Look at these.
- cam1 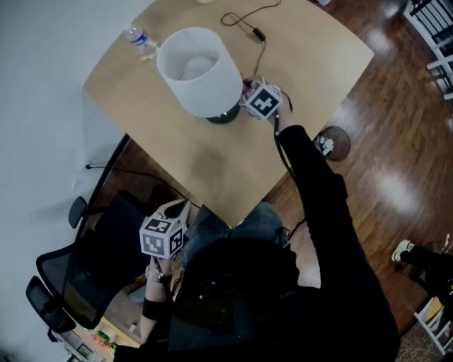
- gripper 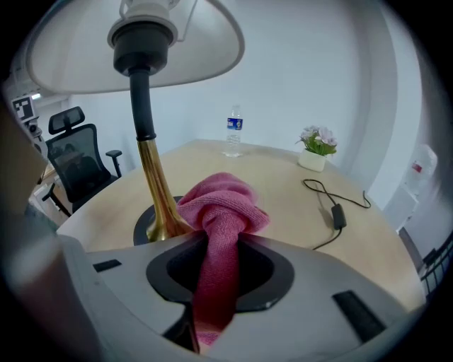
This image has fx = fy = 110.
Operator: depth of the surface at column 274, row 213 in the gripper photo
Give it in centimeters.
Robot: 20.6
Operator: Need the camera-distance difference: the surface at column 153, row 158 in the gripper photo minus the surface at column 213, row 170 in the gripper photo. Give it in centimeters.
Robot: -27.2
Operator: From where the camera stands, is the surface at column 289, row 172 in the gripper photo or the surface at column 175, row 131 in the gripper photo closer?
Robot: surface at column 289, row 172 in the gripper photo
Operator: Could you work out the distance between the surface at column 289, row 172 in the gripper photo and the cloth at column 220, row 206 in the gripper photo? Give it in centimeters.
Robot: 38.7
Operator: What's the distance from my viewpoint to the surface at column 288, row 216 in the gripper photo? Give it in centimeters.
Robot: 19.9
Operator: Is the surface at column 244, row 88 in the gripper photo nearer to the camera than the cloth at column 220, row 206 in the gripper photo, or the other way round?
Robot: cloth at column 220, row 206 in the gripper photo
